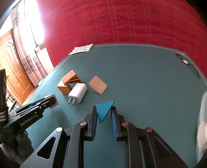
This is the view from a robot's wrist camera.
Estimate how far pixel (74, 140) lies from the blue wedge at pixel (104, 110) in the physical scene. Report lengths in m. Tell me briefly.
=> 0.061 m or so.
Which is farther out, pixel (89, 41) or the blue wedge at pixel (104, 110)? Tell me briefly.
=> Pixel (89, 41) is deeper.
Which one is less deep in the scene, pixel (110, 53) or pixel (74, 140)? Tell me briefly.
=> Pixel (74, 140) is closer to the camera.
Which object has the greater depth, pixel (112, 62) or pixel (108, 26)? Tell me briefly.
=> That's pixel (108, 26).
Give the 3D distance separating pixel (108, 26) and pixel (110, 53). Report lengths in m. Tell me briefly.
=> It's about 0.216 m.
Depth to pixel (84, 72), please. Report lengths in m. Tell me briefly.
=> I'd say 0.262 m.
